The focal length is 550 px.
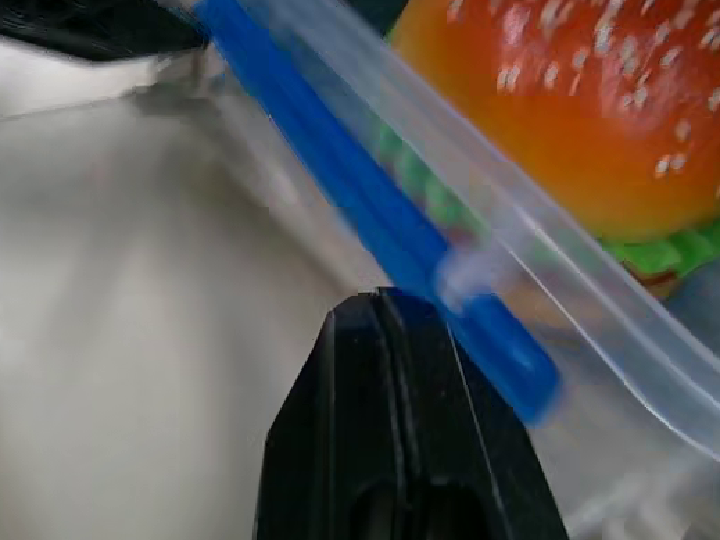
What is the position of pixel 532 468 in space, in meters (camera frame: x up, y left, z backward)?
(-0.022, -0.019, -0.061)

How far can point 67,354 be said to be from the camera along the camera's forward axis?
0.167 m

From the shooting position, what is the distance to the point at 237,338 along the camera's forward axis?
182mm

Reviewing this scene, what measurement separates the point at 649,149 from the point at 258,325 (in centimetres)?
12.7

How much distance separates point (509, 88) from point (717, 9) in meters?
0.051

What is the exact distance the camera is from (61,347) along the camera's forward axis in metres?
0.168

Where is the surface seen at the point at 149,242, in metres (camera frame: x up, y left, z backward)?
(0.010, 0.079, -0.202)

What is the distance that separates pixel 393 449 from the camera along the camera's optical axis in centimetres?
6.1

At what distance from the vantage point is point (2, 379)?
15.5cm

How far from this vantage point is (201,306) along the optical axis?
188 mm

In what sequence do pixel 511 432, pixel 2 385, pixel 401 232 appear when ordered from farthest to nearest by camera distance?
pixel 2 385 → pixel 401 232 → pixel 511 432

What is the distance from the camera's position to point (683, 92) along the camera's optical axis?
0.123 metres

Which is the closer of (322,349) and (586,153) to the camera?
(322,349)

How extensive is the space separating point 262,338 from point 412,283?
100mm

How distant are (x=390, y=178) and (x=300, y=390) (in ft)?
0.187

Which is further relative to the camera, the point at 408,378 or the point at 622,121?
the point at 622,121

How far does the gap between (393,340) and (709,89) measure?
0.338 feet

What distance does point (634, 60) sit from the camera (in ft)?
0.400

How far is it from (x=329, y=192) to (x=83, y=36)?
74 millimetres

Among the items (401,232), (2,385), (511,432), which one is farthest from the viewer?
(2,385)

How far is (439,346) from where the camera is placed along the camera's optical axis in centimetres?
7.3

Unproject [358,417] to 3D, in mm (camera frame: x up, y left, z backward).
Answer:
(-17, 0, -63)

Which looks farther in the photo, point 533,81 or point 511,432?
point 533,81
